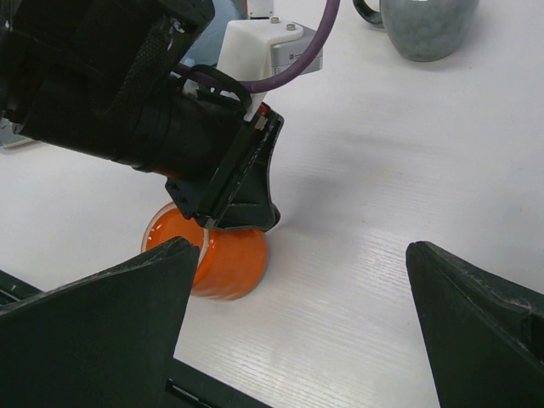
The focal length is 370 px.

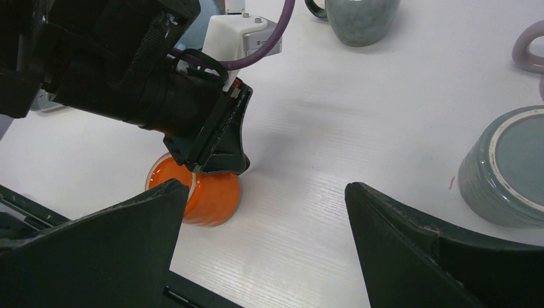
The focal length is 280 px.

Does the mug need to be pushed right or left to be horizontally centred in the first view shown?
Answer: left
